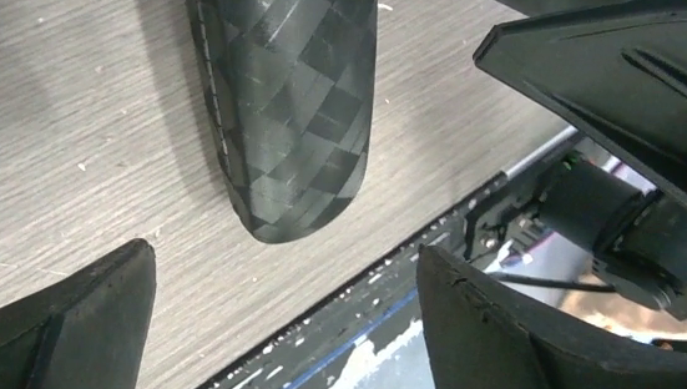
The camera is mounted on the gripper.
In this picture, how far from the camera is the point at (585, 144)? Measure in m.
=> 0.46
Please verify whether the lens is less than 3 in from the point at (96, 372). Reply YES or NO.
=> NO
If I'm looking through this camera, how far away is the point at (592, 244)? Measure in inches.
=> 17
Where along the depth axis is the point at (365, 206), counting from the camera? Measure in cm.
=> 32
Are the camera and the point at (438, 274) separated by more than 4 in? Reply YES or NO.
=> YES
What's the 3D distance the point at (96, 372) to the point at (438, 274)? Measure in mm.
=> 76
